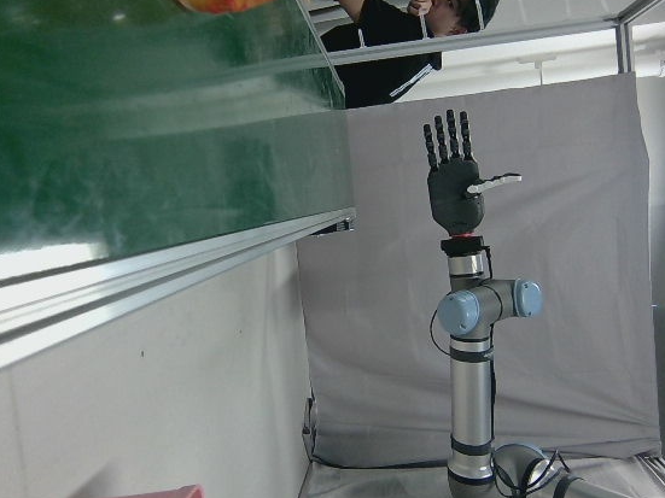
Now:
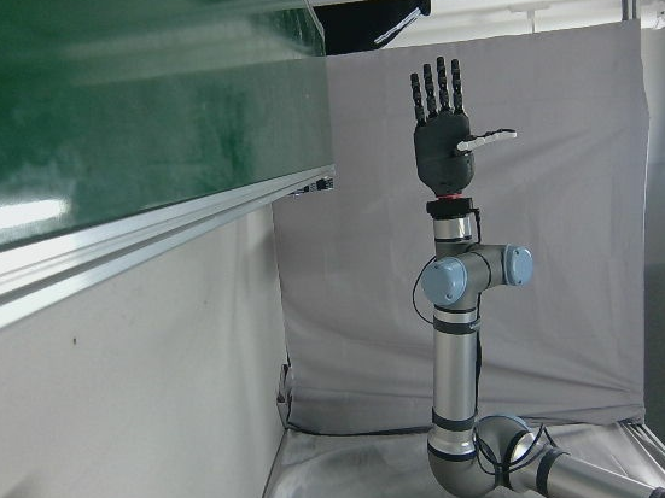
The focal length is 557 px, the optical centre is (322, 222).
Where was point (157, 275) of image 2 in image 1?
[203, 303]
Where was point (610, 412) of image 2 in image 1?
[626, 446]
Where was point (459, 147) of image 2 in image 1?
[469, 190]
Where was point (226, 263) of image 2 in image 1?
[257, 297]
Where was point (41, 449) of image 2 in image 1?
[118, 441]
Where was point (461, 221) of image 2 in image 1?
[473, 258]
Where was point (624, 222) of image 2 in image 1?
[630, 259]
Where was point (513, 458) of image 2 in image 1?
[529, 482]
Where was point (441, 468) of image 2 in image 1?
[461, 494]
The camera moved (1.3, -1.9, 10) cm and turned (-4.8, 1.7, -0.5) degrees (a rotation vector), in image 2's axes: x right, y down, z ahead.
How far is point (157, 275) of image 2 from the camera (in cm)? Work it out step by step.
Match in image 1: (203, 303)
Lens distortion: small
With the camera's turn undone = (203, 303) rotated by (4.8, -1.7, 0.5) degrees = (186, 255)
Disparity in x = 186 - 157 = 29 px
Pixels from centre = 186 - 322 = -136 px
Depth = (focal length × move right - pixels from centre × move ahead) / disparity = (557 × 1.3 - (-136) × 10) / 29 = (724.1 - (-1360)) / 29 = 2084.1 / 29 = 71.9 cm
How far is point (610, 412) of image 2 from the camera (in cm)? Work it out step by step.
Match in image 1: (626, 446)
Lens distortion: small
With the camera's turn undone = (626, 446) rotated by (4.8, -1.7, 0.5) degrees = (595, 393)
Disparity in y = 393 - 412 = -19 px
Pixels from centre = 393 - 222 = 171 px
Depth = (focal length × move down - pixels from centre × move ahead) / disparity = (557 × (-1.9) - 171 × 10) / (-19) = (-1058.3 - 1710) / (-19) = -2768.3 / (-19) = 145.7 cm
